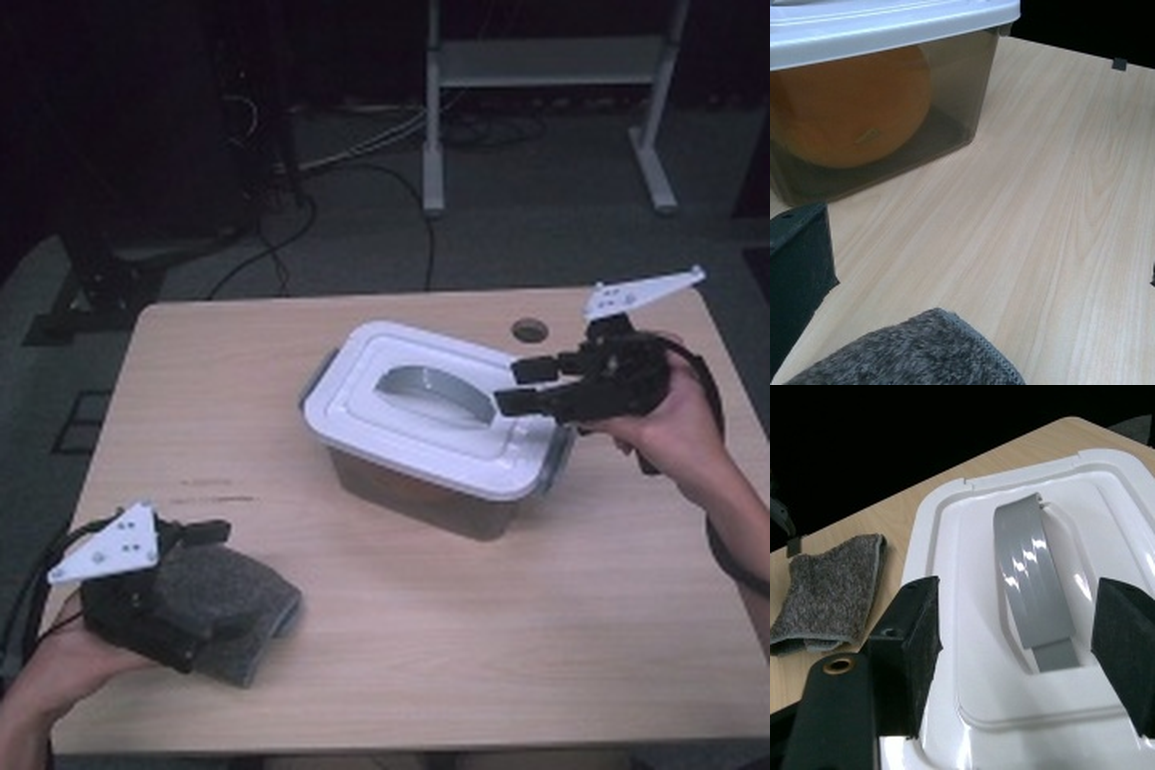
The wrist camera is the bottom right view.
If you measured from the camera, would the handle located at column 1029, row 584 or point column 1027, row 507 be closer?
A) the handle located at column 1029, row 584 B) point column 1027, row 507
A
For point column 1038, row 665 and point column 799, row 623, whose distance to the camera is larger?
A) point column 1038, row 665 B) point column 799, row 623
B
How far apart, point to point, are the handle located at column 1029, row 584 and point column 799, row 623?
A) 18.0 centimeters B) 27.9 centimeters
B
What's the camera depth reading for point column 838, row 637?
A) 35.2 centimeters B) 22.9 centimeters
A
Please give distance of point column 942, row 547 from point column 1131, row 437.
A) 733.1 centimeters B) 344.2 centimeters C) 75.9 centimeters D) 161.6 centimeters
D
